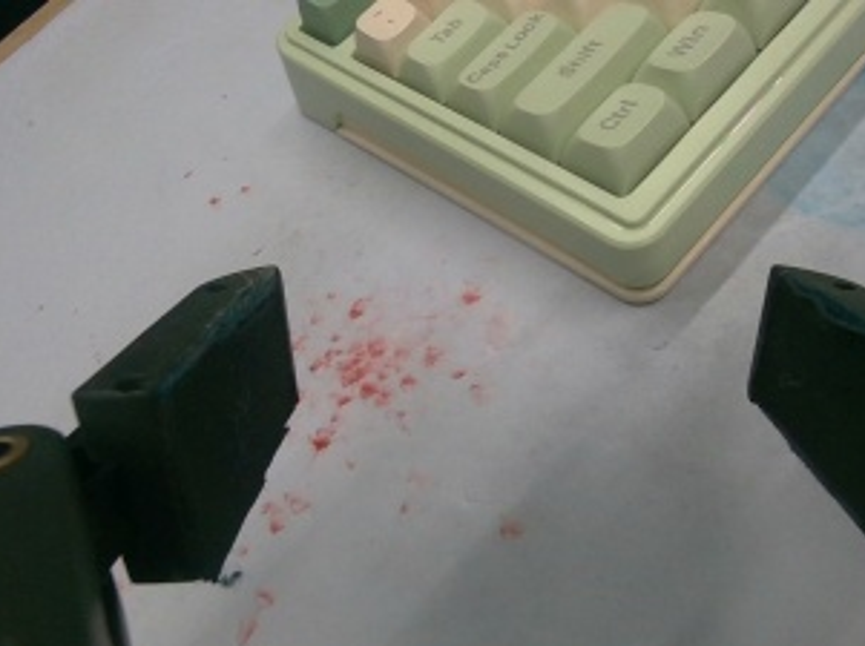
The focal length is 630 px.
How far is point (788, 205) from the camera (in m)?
0.139
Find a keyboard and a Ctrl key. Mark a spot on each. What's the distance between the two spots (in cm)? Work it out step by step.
Keyboard: at (599, 119), depth ≈ 13.0 cm
Ctrl key: at (636, 124), depth ≈ 12.5 cm
Offset across the image ≈ 0.7 cm
Depth offset = 13.0 − 12.5 = 0.5 cm
Total distance = √(offset across the image² + depth offset²) = √(0.7² + 0.5²) = 0.9 cm
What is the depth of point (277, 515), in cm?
14.4
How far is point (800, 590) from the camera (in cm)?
10.4
